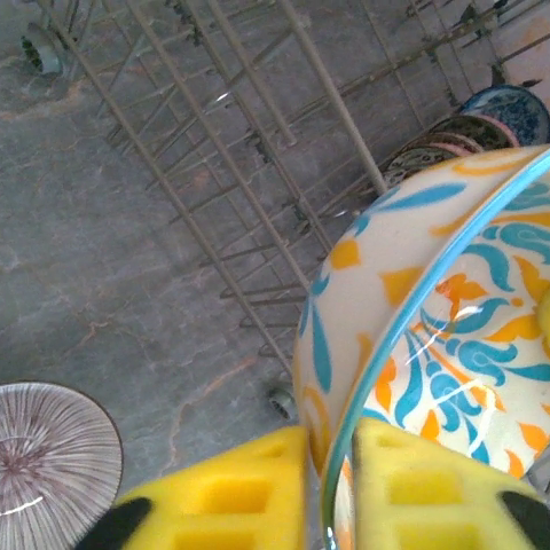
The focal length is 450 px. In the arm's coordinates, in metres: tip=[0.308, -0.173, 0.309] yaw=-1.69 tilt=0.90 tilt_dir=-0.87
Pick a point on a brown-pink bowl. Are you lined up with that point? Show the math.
Brown-pink bowl: at (32, 460)
Where the gripper would land if lowered vertically: (72, 379)
Offset right in the image: about -0.022 m
Offset up in the image: about -0.050 m
Image right, in the arm's axes = (cos(yaw), sin(yaw)) = (cos(-1.69), sin(-1.69)) = (-0.119, -0.993)
Image up, in the arm's axes = (-sin(yaw), cos(yaw)) = (0.993, -0.119)
Move = offset right * image right + offset up * image up = -0.022 * (-0.119, -0.993) + (-0.050) * (0.993, -0.119) = (-0.047, 0.028) m
Target = tip + move = (0.308, -0.173) + (-0.047, 0.028) = (0.261, -0.145) m
Distance to move = sqrt((-0.047)^2 + 0.028^2) = 0.055 m
Lined up (within 0.02 m)? 0.055 >= 0.02, so no
